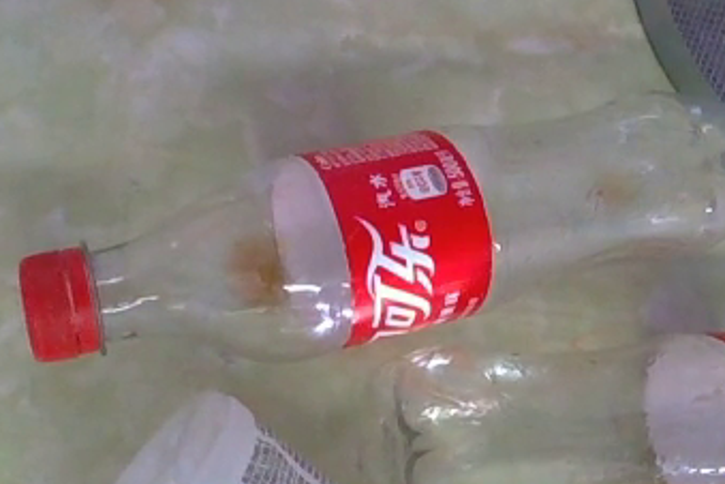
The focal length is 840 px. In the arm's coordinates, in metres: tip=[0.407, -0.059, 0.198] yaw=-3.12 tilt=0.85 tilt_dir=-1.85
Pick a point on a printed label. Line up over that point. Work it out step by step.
Printed label: at (403, 191)
Spot straight below the gripper: (175, 424)
Offset right in the image ≈ 0.057 m
Offset up in the image ≈ 0.064 m
Image right, in the arm's axes = (cos(yaw), sin(yaw)) = (cos(-3.12), sin(-3.12)) = (-1.000, -0.022)
Image up, in the arm's axes = (-sin(yaw), cos(yaw)) = (0.022, -1.000)
Move = offset right × image right + offset up × image up = 0.057 × (-1.000, -0.022) + 0.064 × (0.022, -1.000) = (-0.056, -0.065) m
New position = tip + move = (0.407, -0.059) + (-0.056, -0.065) = (0.351, -0.124) m
Distance to move = √((-0.056)² + (-0.065)²) = 0.086 m
Already lined up (within 0.02 m)? 0.086 ≥ 0.02, so no
